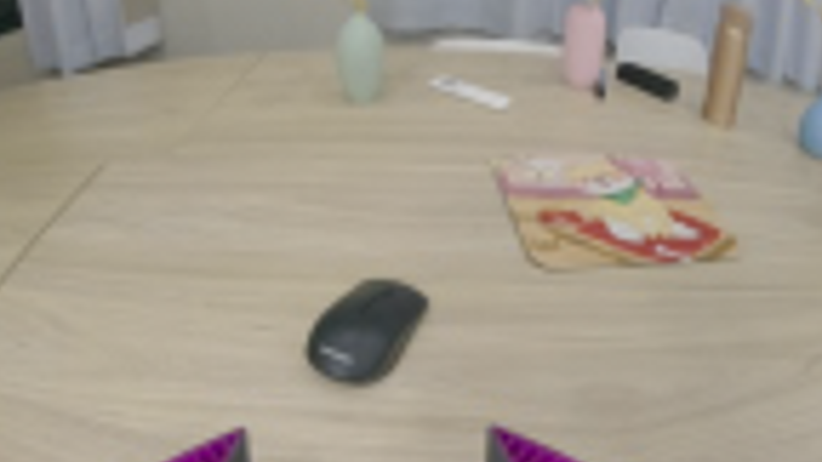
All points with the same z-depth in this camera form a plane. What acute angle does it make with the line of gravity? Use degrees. 36
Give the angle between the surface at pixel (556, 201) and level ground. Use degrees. 1
